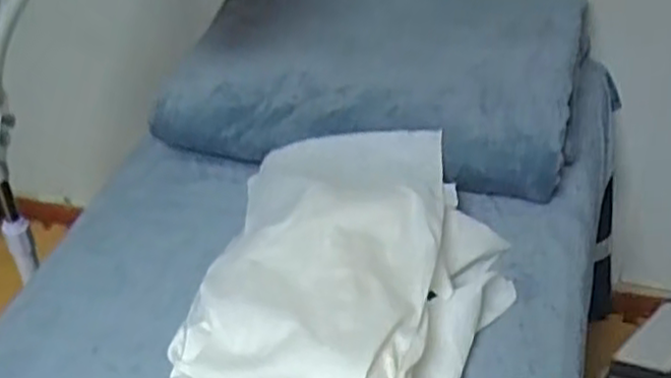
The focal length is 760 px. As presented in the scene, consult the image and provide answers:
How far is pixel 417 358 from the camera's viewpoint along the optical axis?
2.470 ft

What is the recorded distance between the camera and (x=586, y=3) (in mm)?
1188

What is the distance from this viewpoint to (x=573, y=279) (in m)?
0.960

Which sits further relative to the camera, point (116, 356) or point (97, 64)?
point (97, 64)

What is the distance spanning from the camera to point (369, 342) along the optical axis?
734 millimetres

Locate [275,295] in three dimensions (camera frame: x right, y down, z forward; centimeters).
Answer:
(-6.3, 11.2, 80.1)

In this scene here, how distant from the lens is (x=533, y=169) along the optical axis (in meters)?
0.994

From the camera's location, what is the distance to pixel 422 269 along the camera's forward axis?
826 millimetres

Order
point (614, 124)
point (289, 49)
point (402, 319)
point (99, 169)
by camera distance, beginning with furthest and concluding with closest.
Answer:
point (99, 169) > point (614, 124) > point (289, 49) > point (402, 319)

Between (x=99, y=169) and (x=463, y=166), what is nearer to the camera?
(x=463, y=166)

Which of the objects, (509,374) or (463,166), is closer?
(509,374)

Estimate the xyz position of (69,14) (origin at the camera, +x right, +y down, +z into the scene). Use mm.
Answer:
(-491, -323, 1435)

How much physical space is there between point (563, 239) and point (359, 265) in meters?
0.336

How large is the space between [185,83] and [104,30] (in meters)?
0.514

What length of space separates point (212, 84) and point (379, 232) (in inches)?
13.09

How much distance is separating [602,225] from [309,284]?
0.828 meters

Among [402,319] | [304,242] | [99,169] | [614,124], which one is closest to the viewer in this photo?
[402,319]

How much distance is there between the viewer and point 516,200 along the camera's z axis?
1.012 m

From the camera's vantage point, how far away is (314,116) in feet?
3.355

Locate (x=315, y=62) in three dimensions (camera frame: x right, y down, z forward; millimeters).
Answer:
(-30, -197, 1185)

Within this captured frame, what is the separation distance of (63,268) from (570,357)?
637 millimetres

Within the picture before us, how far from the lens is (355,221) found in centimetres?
87.3

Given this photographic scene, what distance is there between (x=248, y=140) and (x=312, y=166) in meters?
0.107
